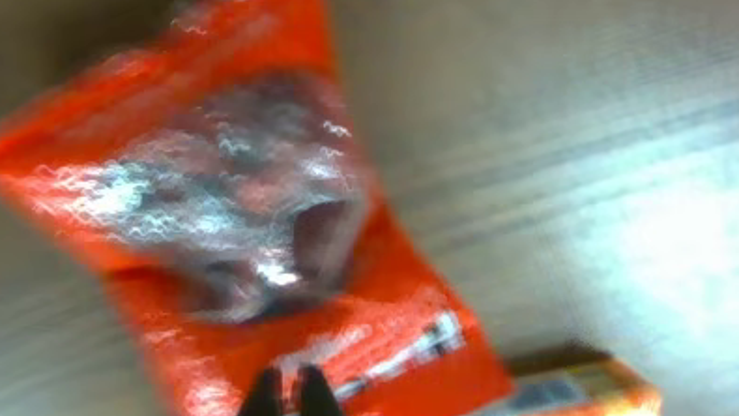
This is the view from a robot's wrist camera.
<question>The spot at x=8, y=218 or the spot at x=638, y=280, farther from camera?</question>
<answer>spot at x=638, y=280</answer>
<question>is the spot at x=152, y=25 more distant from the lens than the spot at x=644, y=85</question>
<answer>No</answer>
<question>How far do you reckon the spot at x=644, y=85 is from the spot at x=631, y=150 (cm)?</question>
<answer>2.4</answer>
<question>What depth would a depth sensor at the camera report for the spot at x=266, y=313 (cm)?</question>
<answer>18.3</answer>
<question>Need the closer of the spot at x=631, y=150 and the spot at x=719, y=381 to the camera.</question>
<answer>spot at x=631, y=150</answer>
